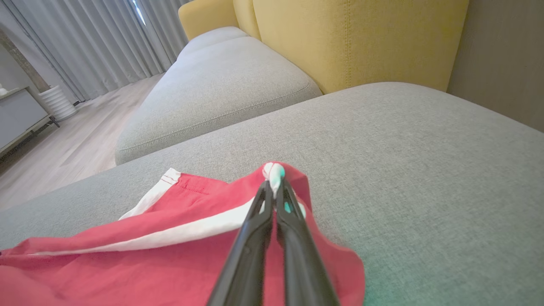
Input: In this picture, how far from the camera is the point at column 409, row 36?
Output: 41.8 centimeters.
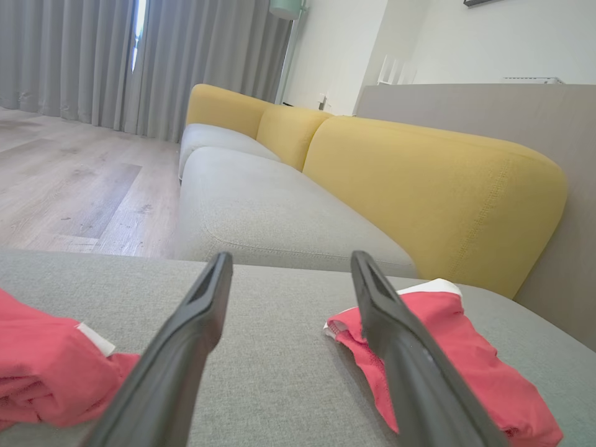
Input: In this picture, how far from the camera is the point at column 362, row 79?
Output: 187.5 centimeters.
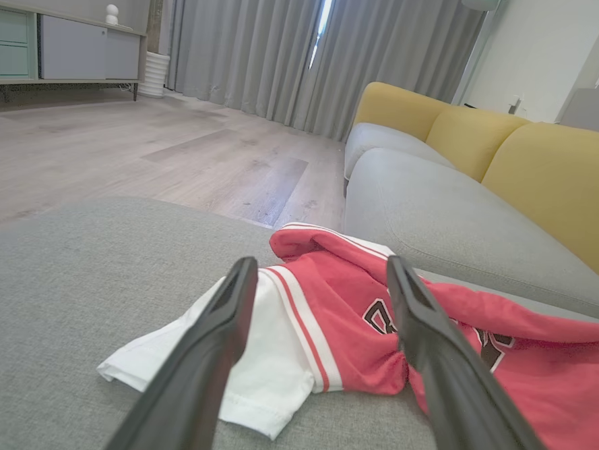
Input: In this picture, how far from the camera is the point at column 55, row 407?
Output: 16.9 centimeters.
